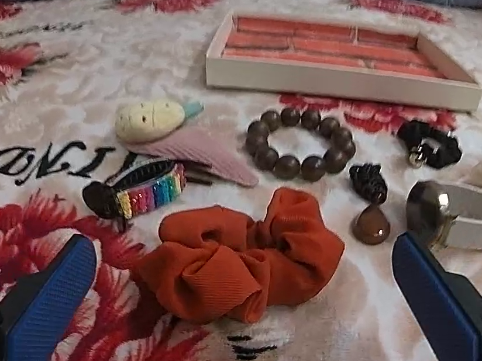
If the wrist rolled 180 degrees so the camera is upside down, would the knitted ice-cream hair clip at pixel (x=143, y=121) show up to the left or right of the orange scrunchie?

Right.

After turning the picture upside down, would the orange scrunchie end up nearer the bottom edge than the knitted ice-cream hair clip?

No.

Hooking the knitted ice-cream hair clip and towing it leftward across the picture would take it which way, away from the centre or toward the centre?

Away from the centre.

